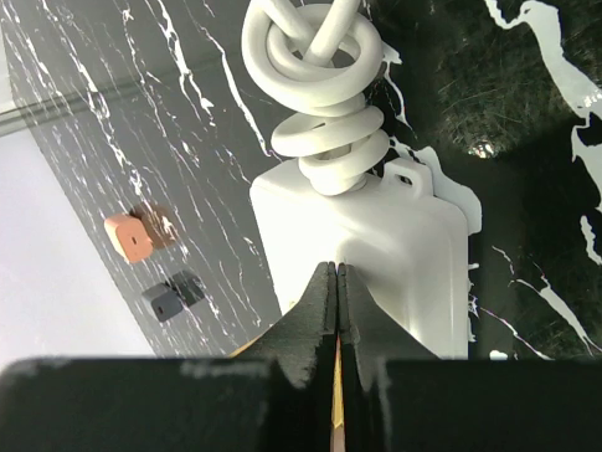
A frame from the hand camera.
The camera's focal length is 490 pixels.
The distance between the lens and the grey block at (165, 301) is 51.3 cm.
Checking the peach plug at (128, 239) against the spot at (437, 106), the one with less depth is the spot at (437, 106).
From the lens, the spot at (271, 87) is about 12.8 cm away.
